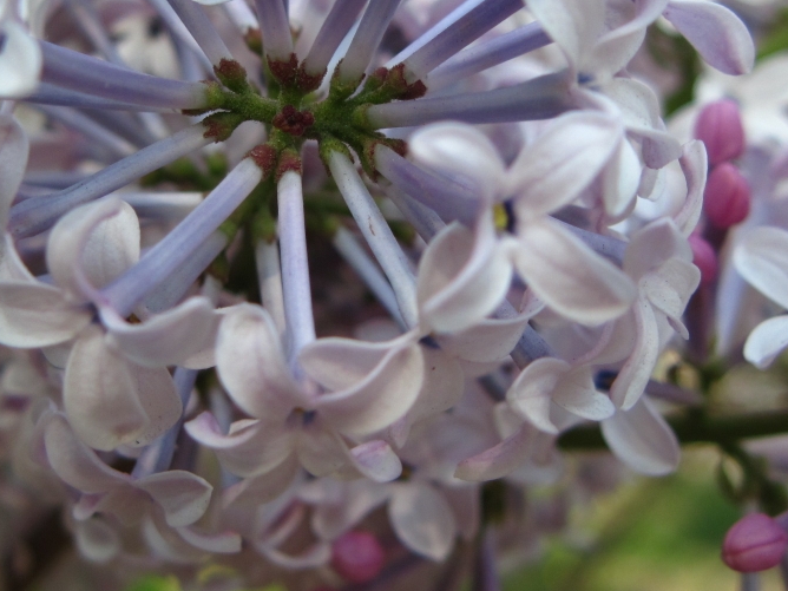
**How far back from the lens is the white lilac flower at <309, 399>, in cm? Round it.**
about 7 centimetres

